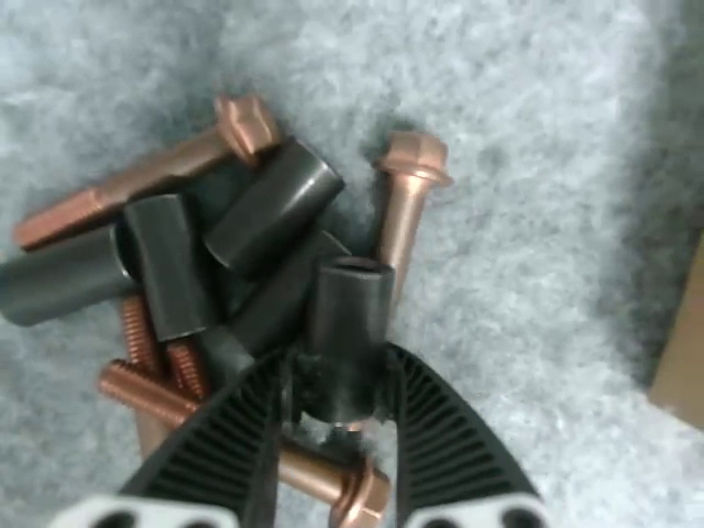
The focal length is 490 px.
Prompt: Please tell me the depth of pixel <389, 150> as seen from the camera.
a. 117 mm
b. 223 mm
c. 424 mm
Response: a. 117 mm

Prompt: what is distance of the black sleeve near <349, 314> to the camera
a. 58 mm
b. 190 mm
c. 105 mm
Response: c. 105 mm

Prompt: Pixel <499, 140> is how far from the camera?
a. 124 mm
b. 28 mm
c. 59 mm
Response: a. 124 mm

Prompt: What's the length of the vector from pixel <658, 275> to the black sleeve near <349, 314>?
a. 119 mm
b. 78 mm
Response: b. 78 mm

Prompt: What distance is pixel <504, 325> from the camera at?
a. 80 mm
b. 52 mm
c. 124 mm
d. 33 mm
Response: c. 124 mm

